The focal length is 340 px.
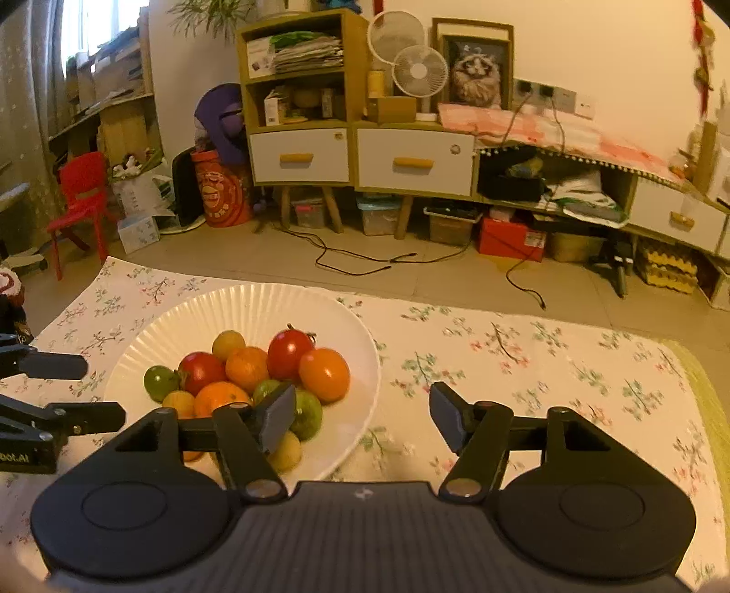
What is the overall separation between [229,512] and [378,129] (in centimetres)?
106.4

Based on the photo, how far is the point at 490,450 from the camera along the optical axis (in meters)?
0.07

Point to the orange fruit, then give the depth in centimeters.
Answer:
[324, 375], 21.0 centimeters

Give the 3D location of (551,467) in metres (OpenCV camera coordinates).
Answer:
(0.039, 0.033, 0.057)

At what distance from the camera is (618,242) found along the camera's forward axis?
0.88m

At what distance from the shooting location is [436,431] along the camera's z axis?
8.82 inches

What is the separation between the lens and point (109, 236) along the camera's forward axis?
1.33 metres

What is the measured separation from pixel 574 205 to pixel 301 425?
3.384 ft

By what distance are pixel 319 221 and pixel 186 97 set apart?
1.00 m

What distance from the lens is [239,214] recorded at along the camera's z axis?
1338mm

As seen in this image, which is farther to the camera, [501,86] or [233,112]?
[233,112]

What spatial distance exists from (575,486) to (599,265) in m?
1.27

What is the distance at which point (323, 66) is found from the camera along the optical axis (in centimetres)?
83.3

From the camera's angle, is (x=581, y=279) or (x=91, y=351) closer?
(x=91, y=351)

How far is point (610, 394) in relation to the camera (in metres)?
0.23

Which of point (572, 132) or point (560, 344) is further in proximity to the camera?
point (572, 132)

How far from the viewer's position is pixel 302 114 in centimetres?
105.9

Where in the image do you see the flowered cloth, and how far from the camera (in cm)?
[548, 356], 26.6 cm

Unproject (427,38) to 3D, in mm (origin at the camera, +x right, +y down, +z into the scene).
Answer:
(229, -957, 891)
